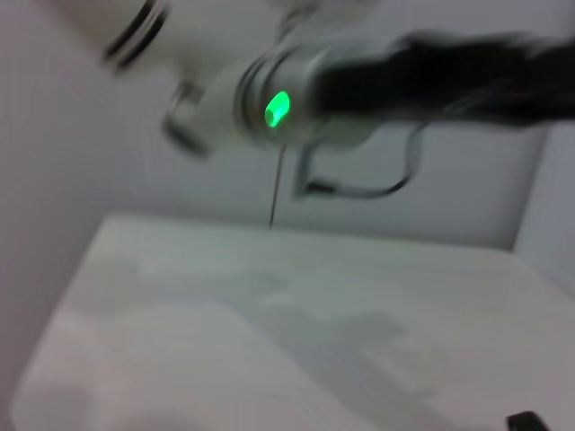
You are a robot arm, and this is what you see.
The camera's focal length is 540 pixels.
From the camera's point of view, which is nearer: the spot at (372, 19) or the spot at (154, 312)?
Answer: The spot at (154, 312).
If you stretched a string from the spot at (154, 312) straight to the spot at (66, 197), how long would it be?
Answer: 27.1 cm.
between the spot at (273, 359) and the spot at (298, 238) which is further from camera
Answer: The spot at (298, 238).
The spot at (318, 301): more than 100 cm from the lens or not? Reply YES or NO.
Answer: NO.
I need to know: is the spot at (66, 197) over 30 cm from the camera? Reply YES or NO.
Answer: YES.
I'm wondering how far the spot at (372, 19) is from the spot at (318, 301).
Answer: 35.1 cm.
Quick one: depth of the spot at (10, 337)?
Answer: 76.5 cm.
